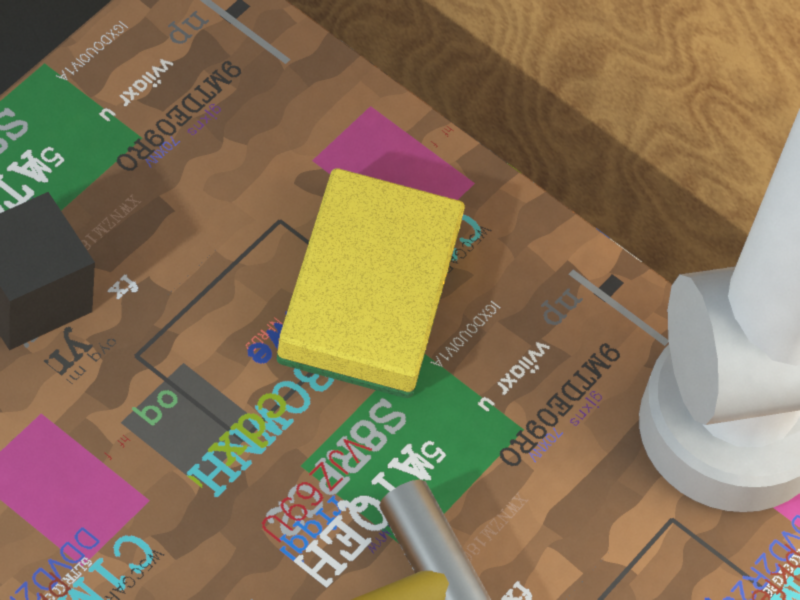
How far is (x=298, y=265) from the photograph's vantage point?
1616mm

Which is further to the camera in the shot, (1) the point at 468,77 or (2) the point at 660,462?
(1) the point at 468,77

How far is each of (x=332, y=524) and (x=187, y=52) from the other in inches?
11.78

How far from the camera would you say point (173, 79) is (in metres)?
1.67

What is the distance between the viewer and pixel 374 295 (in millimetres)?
1582

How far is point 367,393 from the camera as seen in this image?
1.58 metres

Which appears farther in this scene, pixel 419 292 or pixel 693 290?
pixel 419 292

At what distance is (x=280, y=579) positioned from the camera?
1.52m

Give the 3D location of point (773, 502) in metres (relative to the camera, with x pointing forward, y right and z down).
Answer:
(1.562, 0.191, 0.104)

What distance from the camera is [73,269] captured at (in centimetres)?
154.2

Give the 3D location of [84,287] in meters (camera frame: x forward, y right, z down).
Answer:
(1.561, -0.161, -0.006)

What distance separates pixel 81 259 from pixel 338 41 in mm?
233

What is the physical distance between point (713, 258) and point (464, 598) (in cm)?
34.4

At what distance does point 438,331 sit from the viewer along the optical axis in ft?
5.26

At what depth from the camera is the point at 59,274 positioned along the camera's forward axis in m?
1.54

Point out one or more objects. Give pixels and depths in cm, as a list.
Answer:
- block (41, 272): 153.9 cm

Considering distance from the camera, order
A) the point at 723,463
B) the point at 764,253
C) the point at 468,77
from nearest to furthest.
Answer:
the point at 764,253
the point at 723,463
the point at 468,77

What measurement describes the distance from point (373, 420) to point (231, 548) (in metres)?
0.10
